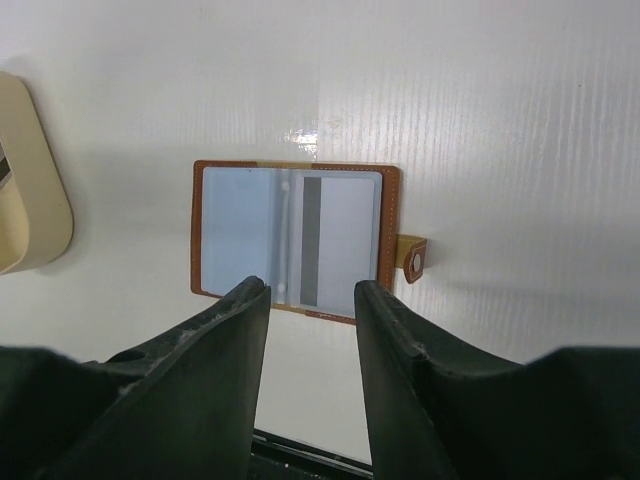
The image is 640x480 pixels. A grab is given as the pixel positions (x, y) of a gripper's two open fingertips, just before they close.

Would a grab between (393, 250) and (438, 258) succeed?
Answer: Yes

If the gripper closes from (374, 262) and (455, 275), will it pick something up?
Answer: Yes

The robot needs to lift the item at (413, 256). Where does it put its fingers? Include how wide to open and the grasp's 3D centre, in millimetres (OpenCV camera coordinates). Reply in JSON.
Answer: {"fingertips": [[388, 258], [440, 263]], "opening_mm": 31, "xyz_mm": [59, 15, 241]}

